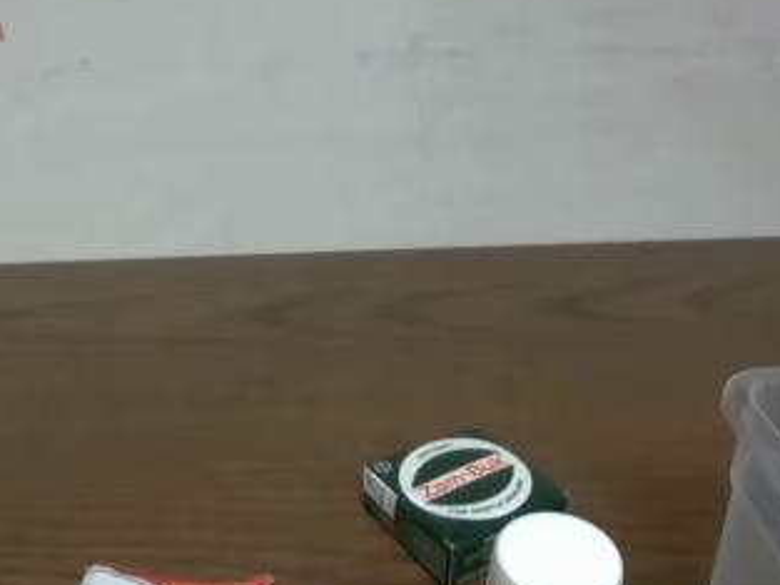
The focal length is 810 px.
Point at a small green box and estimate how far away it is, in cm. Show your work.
Position in the image: (454, 486)
Opposite edges: (404, 548), (505, 448)
Apparent span = √((505 − 404)² + (548 − 448)²) = 142 px
Real span ≈ 6.3 cm
Depth = focal length × real span ÷ apparent span = 810 × 6.3 ÷ 142 = 35.9 cm
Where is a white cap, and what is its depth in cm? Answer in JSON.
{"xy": [554, 581], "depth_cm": 18.1}
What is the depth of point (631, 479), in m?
0.383
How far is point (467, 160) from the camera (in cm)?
58.9
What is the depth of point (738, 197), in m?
0.597
